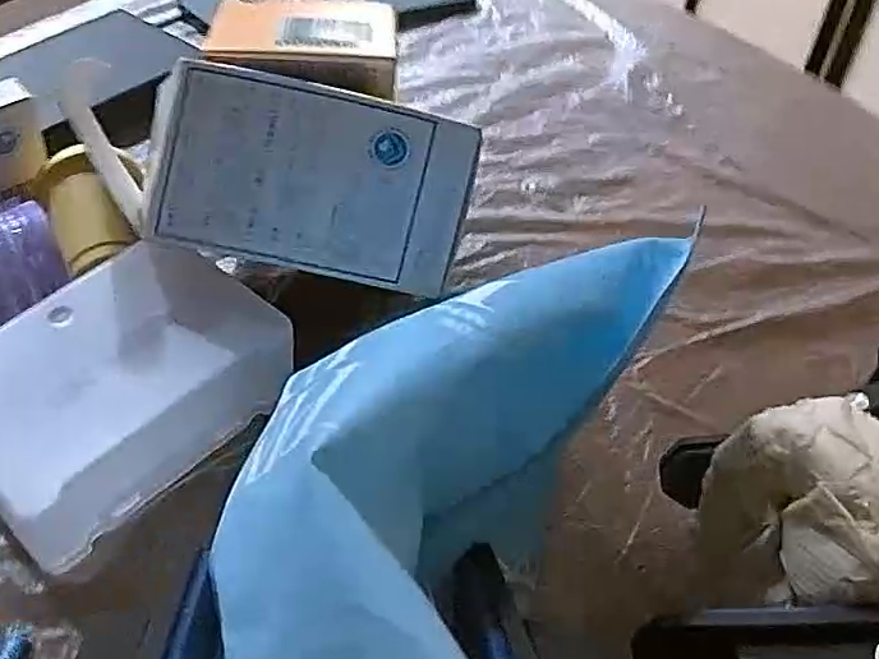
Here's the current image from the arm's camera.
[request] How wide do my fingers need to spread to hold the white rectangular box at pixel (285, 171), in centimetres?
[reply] about 4.2 centimeters
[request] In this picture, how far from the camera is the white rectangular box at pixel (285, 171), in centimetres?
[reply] about 16.9 centimeters
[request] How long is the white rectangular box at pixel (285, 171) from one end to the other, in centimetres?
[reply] about 7.2 centimeters
